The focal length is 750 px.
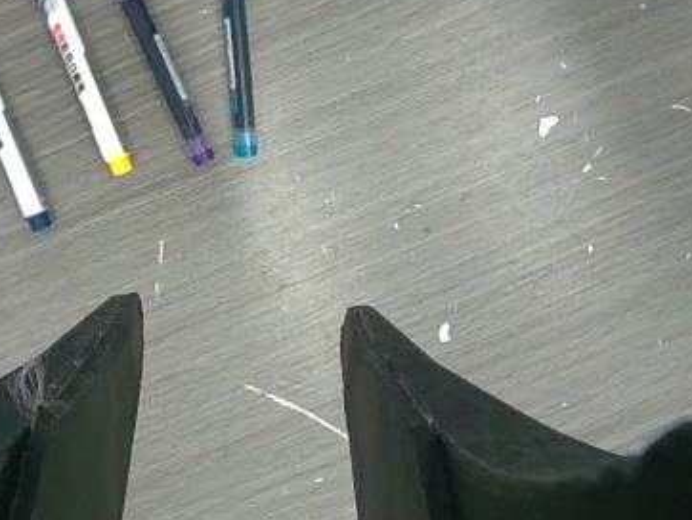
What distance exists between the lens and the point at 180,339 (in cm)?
33.9

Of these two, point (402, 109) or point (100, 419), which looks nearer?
point (100, 419)

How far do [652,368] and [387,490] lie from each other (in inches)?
12.76

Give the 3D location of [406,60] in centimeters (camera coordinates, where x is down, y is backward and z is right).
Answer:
(-8.8, -33.4, 2.6)

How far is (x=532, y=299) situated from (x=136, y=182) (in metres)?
0.19

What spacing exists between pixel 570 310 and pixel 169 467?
8.06 inches

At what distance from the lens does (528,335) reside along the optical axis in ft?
1.23

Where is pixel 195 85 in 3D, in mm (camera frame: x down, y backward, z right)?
(-76, -317, -65)

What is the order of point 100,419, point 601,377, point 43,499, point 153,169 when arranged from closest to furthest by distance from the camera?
point 43,499 < point 100,419 < point 153,169 < point 601,377

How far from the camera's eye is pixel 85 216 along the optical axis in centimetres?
31.9

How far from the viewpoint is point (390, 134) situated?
339mm

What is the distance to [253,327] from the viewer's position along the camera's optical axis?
0.34 metres

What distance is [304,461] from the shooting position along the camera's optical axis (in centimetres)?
36.4

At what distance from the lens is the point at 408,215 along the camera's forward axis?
1.145 ft

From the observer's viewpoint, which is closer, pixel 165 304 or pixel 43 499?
pixel 43 499

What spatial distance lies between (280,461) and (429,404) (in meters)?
0.28

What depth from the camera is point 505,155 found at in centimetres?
35.2

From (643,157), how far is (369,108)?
0.13 m

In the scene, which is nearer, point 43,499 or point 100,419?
point 43,499

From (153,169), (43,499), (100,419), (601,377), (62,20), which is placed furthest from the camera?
(601,377)

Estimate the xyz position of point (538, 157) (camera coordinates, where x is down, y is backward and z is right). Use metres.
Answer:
(-0.047, -0.356, 0.087)

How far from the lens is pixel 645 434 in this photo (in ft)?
1.30

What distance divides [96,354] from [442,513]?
0.06m
